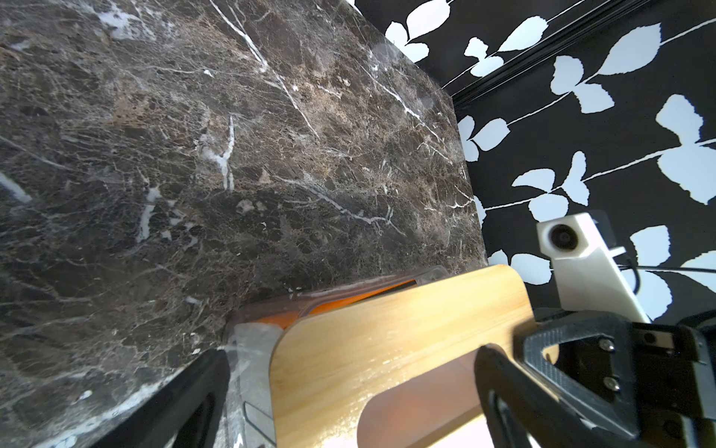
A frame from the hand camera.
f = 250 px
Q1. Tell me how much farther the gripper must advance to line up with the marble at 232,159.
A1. 6.6 in

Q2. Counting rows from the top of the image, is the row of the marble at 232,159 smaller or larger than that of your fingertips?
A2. Smaller

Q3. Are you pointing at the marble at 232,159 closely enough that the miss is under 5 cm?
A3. No

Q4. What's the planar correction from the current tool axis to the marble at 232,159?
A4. Left: 4.3 in, up: 1.1 in

